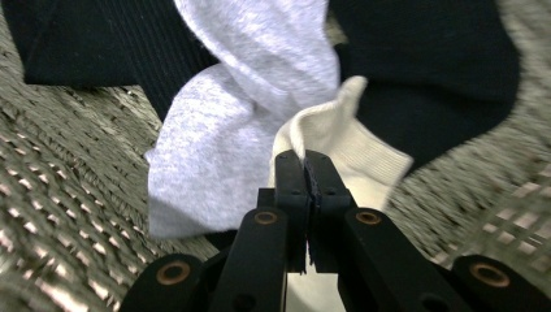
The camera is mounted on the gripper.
Seen from the camera, the spot at (108, 51) lies at a depth of 5.6 inches.
The distance from the spot at (39, 39) to the spot at (239, 185) is 4.9 inches.
The spot at (39, 39) has a depth from the camera of 5.5 inches.
The camera is separated from the spot at (239, 185) by 5.2 inches.
